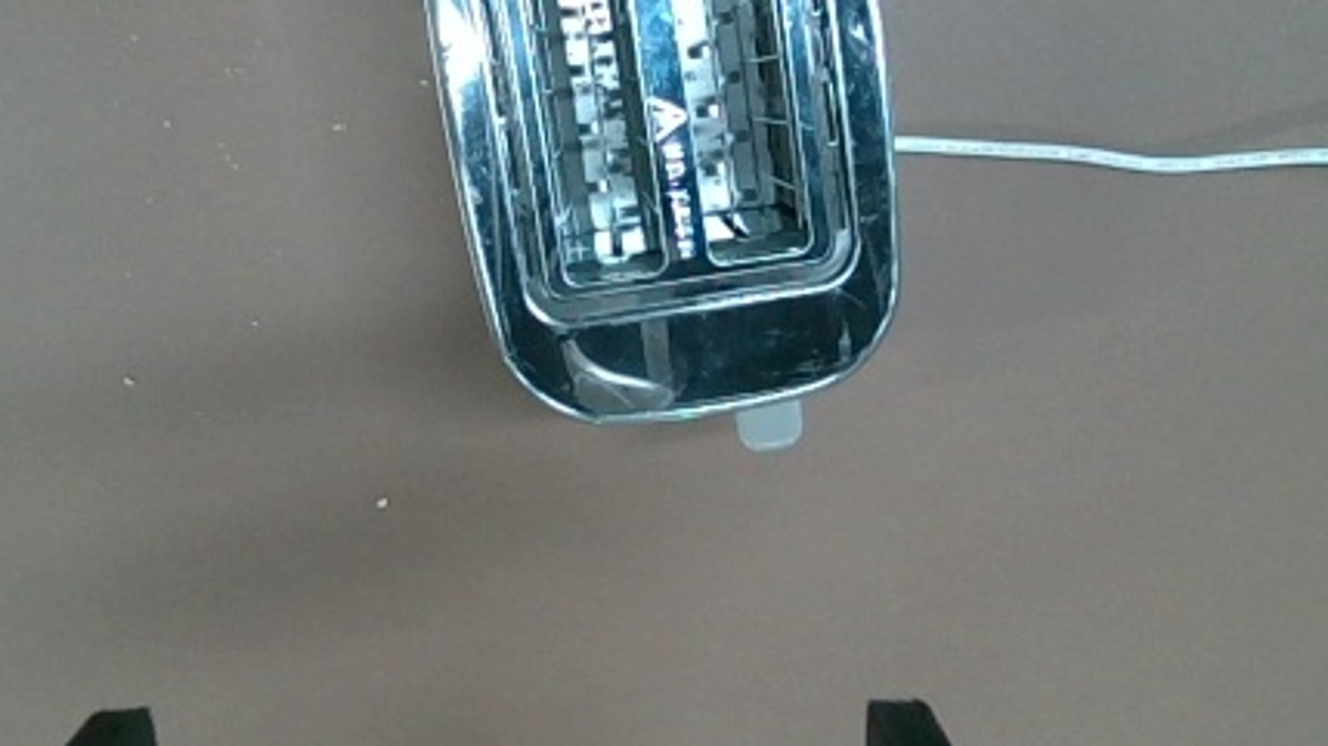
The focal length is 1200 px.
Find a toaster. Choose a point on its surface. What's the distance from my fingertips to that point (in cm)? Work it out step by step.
Where the fingertips would meet: pixel (513, 725), depth ~ 16.4 cm
Toaster: pixel (657, 54), depth ~ 41.7 cm
Forward = object depth - fingertip depth = 41.7 - 16.4 = 25.3 cm
Right of the fingertips ~ 3.3 cm
Down from the fingertips ~ -14.2 cm
Distance = sqrt(forward**2 + right**2 + down**2) = sqrt(25.3**2 + 3.3**2 + (-14.2)**2) = 29.2 cm
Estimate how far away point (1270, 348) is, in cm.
60.8
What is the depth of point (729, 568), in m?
0.63
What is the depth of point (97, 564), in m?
0.63
